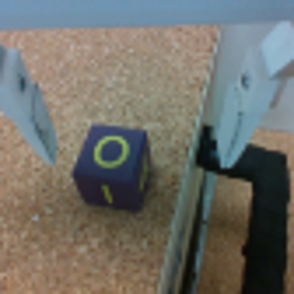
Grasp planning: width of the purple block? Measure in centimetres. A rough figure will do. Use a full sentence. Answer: To fit around the purple block, the fingers should spread 4 cm.
